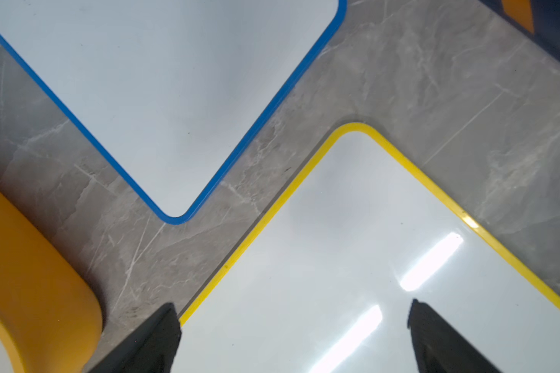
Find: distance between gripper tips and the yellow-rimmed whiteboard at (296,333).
That's about 123 millimeters.

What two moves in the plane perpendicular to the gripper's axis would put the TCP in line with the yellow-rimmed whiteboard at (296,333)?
Go 1 millimeter left and 106 millimeters down.

